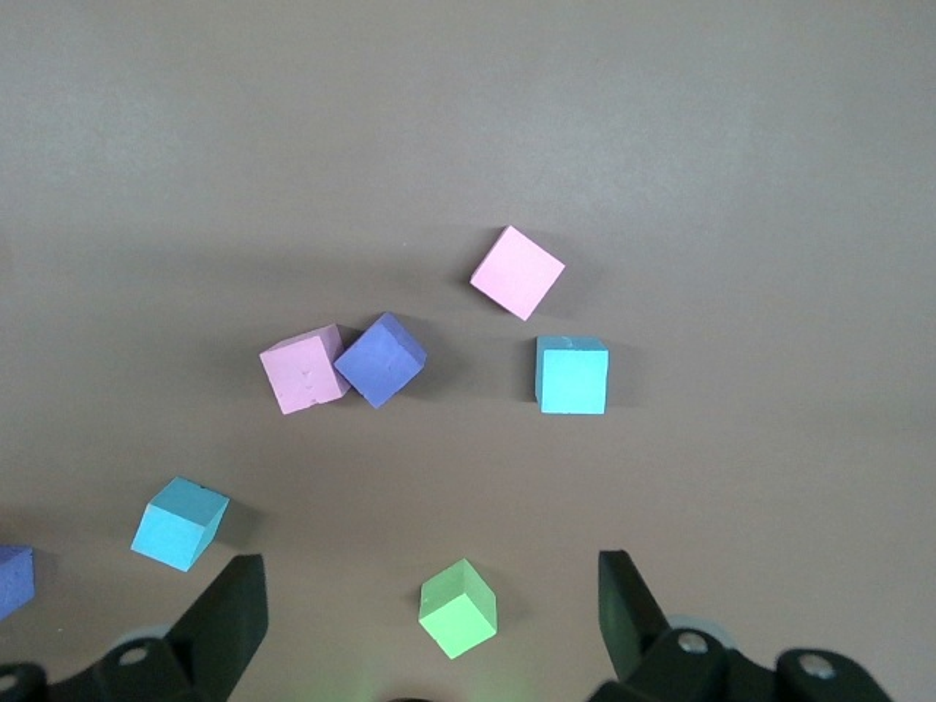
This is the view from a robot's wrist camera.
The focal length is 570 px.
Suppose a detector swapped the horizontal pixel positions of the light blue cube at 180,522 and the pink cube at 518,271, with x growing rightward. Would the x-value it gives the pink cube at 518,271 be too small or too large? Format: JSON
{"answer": "too small"}
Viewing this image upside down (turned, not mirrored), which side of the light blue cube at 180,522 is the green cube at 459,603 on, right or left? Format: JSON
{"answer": "left"}
